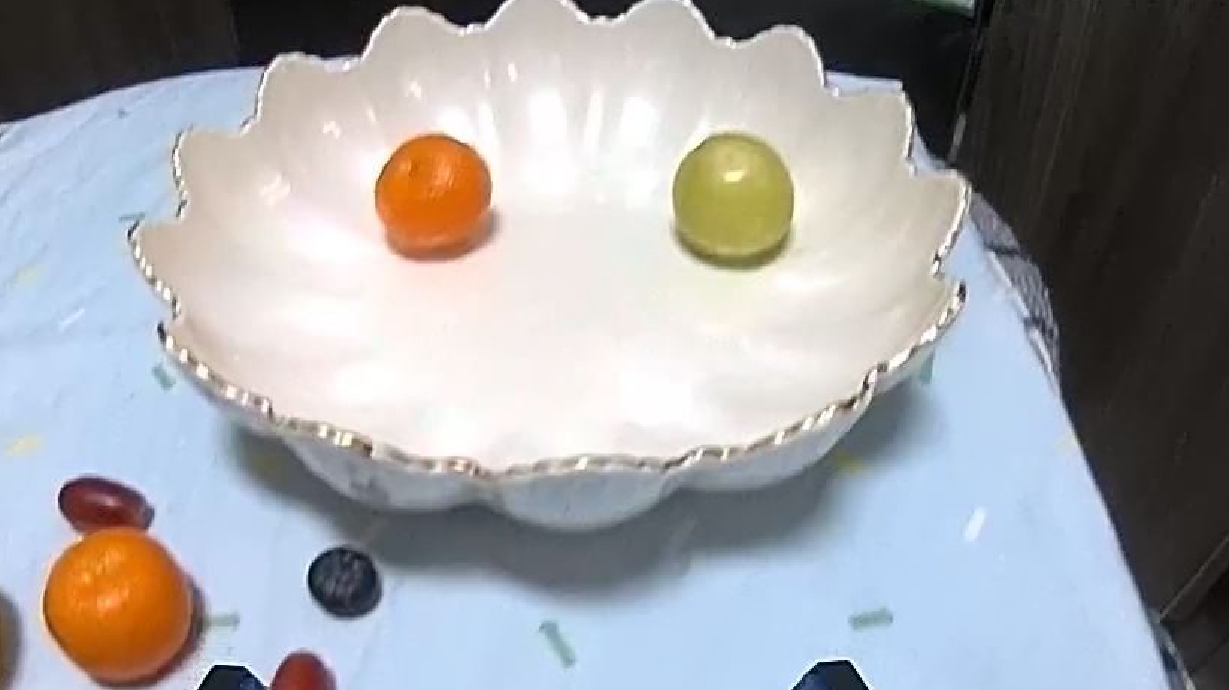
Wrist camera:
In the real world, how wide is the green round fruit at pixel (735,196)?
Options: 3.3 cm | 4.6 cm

4.6 cm

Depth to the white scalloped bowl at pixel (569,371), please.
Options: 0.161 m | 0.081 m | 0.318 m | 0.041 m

0.318 m

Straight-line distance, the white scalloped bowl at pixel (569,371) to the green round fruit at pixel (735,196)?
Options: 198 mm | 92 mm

92 mm

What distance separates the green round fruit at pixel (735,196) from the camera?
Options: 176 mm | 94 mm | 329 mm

329 mm

